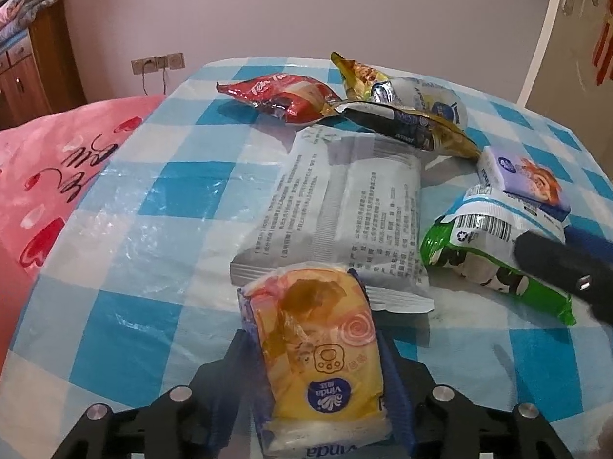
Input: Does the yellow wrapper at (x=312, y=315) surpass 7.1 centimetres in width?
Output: no
